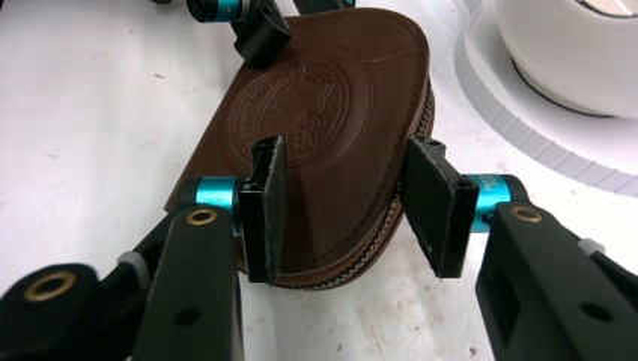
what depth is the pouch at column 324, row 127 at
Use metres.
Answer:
0.109 metres
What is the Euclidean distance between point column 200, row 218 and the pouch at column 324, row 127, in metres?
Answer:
0.053 metres
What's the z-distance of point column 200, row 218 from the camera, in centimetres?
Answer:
7.2 centimetres
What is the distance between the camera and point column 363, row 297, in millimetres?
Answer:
129 millimetres
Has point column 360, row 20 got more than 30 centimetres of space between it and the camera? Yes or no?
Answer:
no
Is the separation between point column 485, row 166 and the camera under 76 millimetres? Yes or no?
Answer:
no
